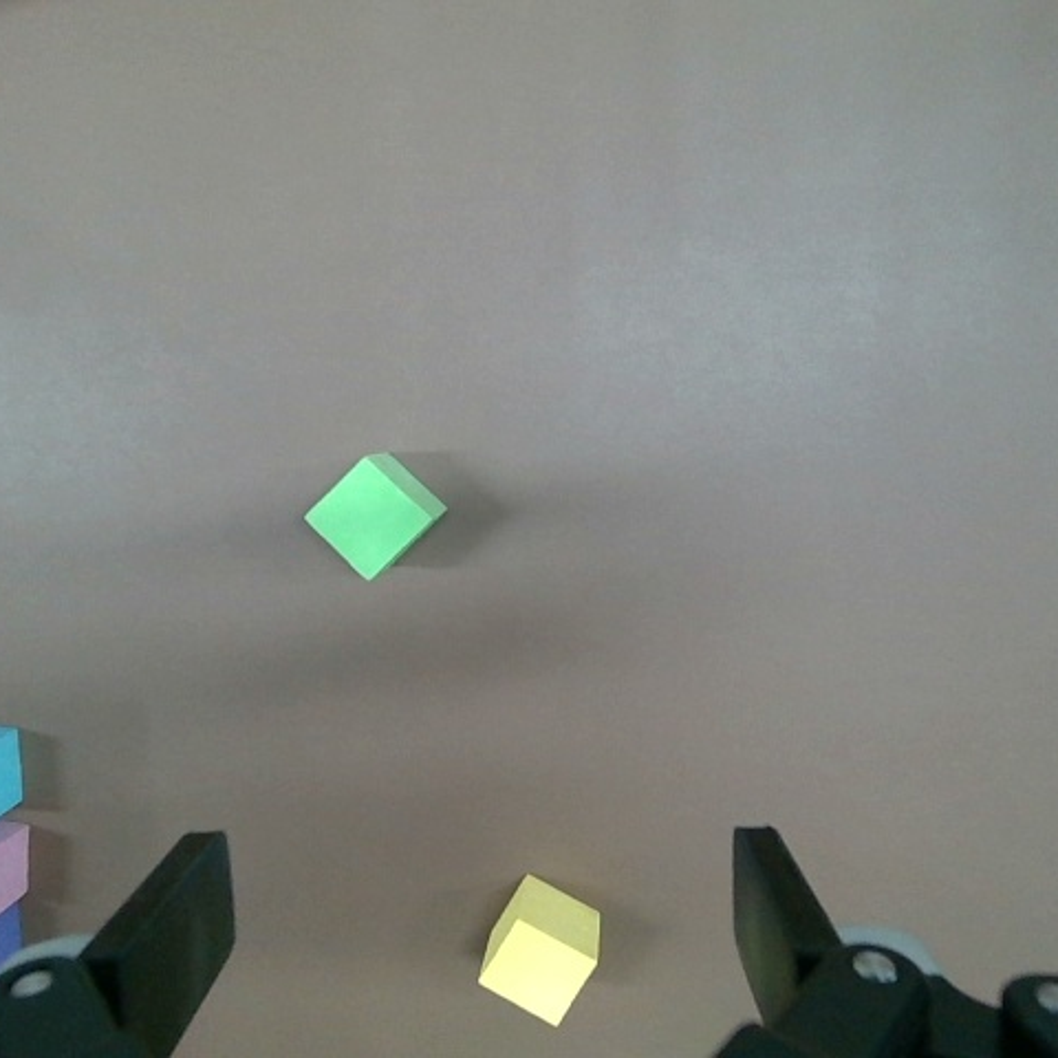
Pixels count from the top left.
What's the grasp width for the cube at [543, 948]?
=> 7.3 cm.
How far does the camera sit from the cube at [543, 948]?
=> 58.8 cm.
